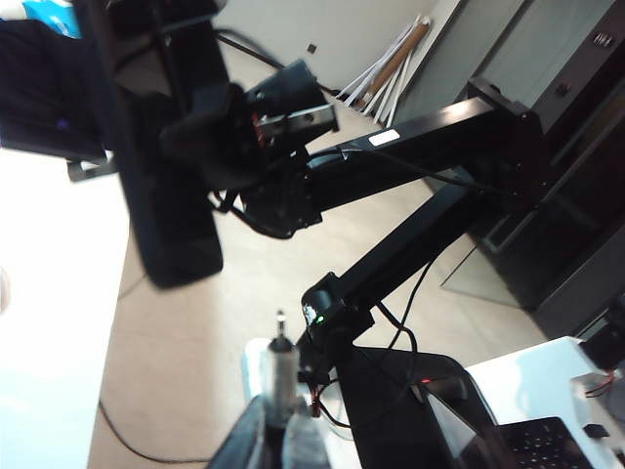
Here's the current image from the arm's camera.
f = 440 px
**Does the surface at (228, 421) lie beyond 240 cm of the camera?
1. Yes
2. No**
2. No

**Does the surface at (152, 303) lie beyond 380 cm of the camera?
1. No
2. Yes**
1. No

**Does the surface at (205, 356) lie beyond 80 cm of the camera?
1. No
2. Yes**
2. Yes

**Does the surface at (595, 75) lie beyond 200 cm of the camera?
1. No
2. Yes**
2. Yes

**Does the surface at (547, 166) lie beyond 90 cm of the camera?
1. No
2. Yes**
1. No

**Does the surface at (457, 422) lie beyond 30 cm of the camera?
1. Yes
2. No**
1. Yes

